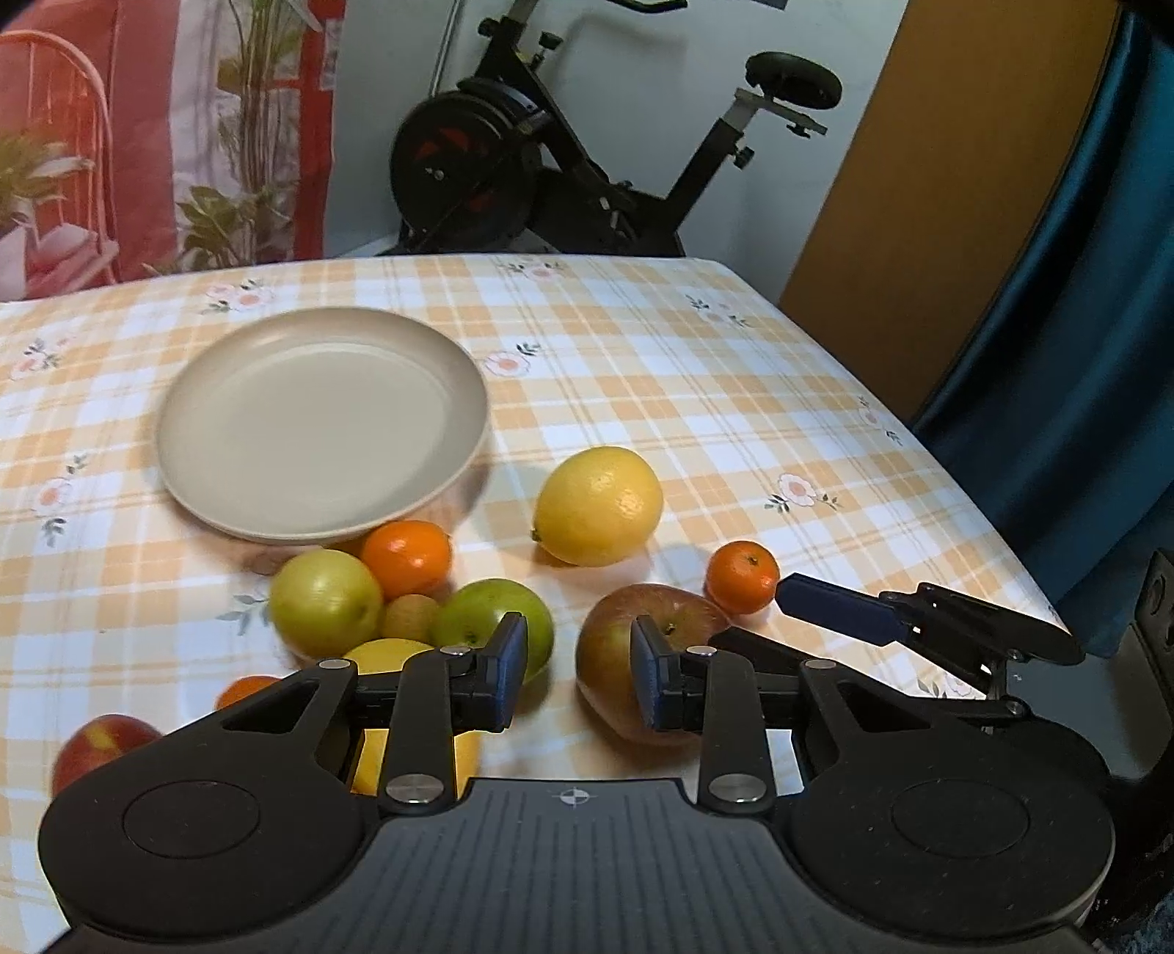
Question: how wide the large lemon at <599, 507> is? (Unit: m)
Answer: roughly 0.056 metres

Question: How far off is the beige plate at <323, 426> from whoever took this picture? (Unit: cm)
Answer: roughly 29.4 centimetres

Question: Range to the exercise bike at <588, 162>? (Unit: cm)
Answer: roughly 97.4 centimetres

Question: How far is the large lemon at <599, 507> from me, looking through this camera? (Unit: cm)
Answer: roughly 24.4 centimetres

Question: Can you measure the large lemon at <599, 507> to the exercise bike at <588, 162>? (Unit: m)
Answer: roughly 1.002 metres

